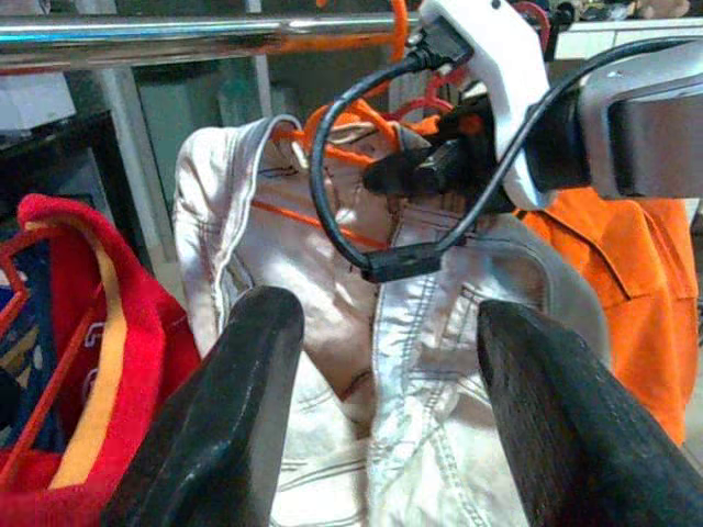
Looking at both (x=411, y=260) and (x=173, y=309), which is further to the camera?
(x=173, y=309)

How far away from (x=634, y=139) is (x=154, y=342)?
0.287 metres

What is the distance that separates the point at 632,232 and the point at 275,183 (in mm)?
310

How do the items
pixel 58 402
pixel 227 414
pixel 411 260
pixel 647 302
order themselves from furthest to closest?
pixel 647 302 > pixel 58 402 > pixel 411 260 > pixel 227 414

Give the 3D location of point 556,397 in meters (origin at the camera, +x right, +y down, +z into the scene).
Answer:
(0.030, 0.020, 0.066)

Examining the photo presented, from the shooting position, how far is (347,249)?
177mm

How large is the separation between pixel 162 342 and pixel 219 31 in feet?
0.625

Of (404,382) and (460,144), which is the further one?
(404,382)

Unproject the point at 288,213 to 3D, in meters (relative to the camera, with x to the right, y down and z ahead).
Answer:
(-0.050, -0.037, 0.336)

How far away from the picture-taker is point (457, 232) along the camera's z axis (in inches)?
7.50

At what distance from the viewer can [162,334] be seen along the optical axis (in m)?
0.294

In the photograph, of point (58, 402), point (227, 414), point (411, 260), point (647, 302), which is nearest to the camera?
point (227, 414)

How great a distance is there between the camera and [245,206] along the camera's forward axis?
0.294 metres

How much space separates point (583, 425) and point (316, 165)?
0.473 ft

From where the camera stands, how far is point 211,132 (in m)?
0.327

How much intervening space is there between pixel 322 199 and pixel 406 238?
11.4 cm

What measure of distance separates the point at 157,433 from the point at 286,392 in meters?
0.028

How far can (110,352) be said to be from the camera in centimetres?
28.0

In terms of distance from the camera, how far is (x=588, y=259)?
402 millimetres

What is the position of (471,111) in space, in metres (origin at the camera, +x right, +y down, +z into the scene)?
(0.058, -0.075, 0.222)

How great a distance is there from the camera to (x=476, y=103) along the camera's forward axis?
22.1cm

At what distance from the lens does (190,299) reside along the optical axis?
0.345m

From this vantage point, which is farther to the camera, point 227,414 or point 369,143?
point 369,143
